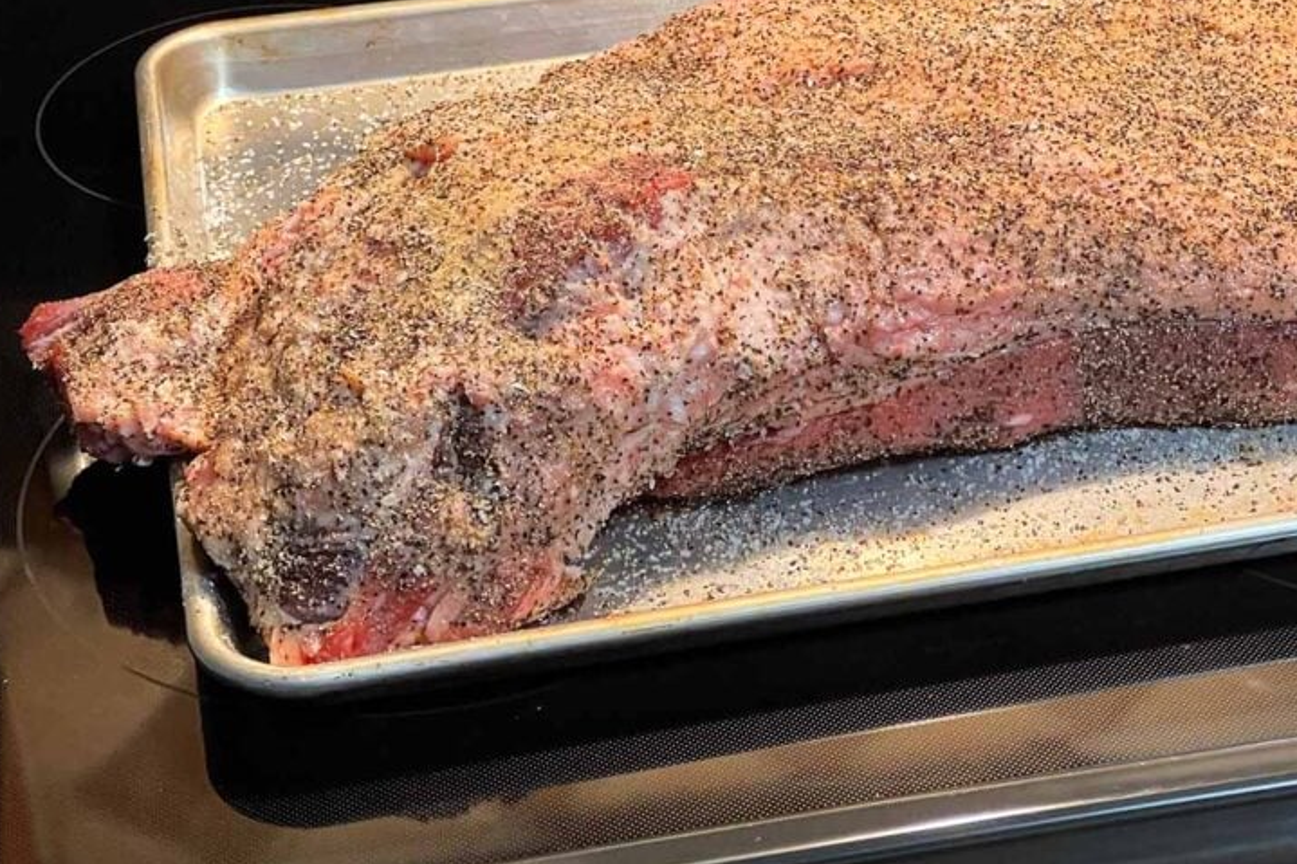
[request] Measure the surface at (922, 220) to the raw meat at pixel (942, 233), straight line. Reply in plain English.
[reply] Roughly 0.7 cm.
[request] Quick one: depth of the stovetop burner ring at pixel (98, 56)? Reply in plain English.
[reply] It's 106.5 cm away.
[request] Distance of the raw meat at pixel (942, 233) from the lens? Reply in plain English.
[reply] The raw meat at pixel (942, 233) sits about 89.0 cm away.
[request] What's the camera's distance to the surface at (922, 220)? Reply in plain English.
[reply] It's 89.2 cm away.
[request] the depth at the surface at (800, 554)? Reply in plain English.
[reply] About 89.4 cm.
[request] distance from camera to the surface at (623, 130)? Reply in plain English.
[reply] Looks like 91.6 cm.
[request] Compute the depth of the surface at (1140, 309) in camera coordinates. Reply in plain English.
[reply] Somewhere near 89.8 cm.
